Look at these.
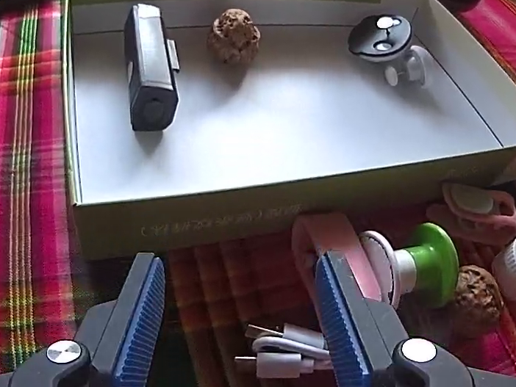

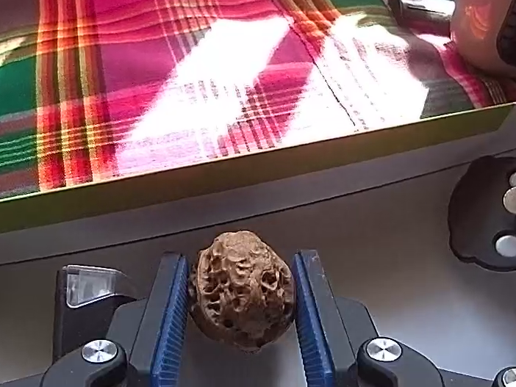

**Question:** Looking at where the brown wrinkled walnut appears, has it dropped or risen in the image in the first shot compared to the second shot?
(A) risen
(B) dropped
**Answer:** A

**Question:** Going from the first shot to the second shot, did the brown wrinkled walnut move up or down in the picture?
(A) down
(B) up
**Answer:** A

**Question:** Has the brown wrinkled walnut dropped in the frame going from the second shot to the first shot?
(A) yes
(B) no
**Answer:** B

